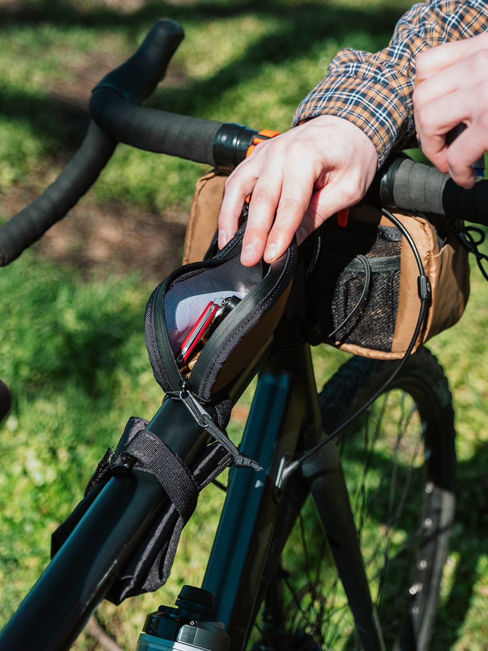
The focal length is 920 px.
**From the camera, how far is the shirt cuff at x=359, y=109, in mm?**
about 765mm

